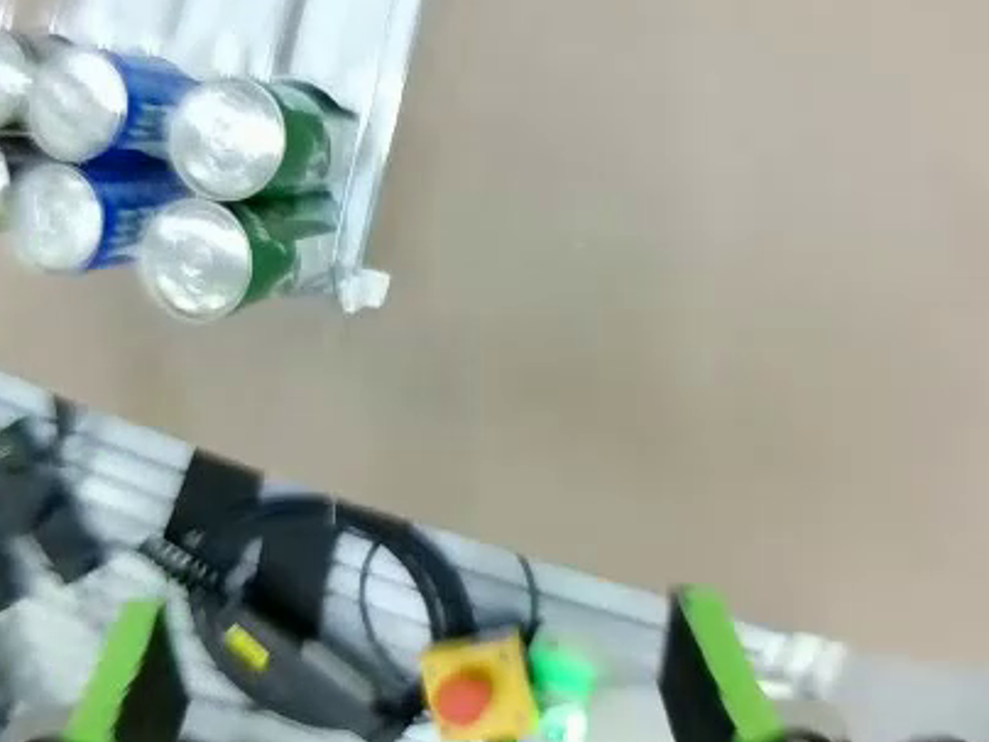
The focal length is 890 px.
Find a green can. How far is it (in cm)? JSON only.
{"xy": [248, 138], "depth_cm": 34.4}
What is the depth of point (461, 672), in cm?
61.4
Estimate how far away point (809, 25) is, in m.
0.423
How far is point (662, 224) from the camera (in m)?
0.458
